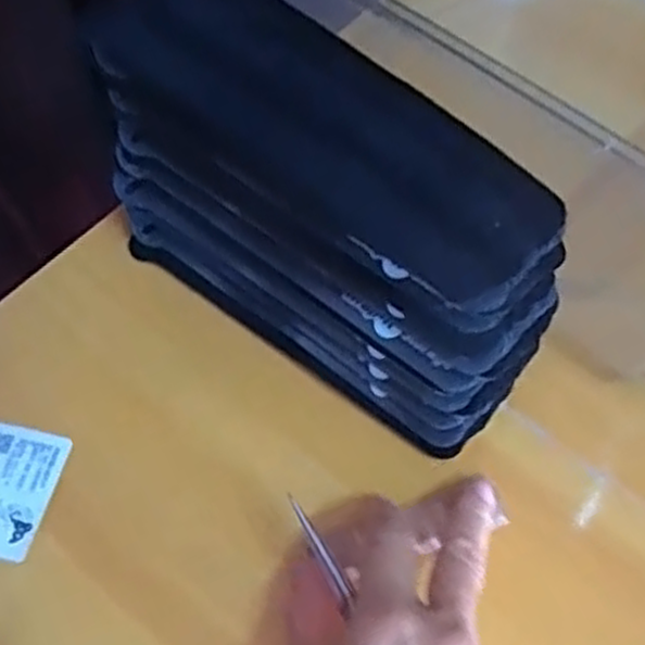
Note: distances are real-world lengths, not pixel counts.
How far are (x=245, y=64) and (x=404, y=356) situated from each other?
13.6 centimetres

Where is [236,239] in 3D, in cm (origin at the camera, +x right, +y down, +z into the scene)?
(-4.0, -3.8, 39.4)

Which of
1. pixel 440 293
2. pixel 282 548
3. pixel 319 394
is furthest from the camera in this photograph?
pixel 319 394

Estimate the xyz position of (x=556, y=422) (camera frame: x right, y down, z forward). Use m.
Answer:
(0.107, 0.046, 0.390)

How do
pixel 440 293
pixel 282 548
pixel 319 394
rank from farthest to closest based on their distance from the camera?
pixel 319 394 → pixel 282 548 → pixel 440 293

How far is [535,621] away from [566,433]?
0.089 m

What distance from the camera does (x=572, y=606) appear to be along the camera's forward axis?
1.136 ft

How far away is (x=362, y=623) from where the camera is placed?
281 millimetres

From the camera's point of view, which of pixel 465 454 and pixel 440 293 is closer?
pixel 440 293

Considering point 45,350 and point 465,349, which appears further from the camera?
point 45,350

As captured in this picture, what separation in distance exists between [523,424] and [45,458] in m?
0.219

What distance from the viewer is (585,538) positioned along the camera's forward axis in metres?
0.362

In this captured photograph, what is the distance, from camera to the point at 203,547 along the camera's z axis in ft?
1.209

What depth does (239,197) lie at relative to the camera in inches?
14.75

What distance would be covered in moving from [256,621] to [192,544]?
0.155ft

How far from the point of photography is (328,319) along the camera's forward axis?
38.2 centimetres

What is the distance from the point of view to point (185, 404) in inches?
16.01

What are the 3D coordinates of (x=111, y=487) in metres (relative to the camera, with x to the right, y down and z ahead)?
(-0.097, 0.076, 0.387)

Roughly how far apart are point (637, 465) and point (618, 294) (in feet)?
0.297

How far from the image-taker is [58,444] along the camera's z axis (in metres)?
0.388

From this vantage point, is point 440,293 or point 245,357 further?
point 245,357

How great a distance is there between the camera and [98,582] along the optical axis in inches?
14.29

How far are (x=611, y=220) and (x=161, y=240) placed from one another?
231 millimetres
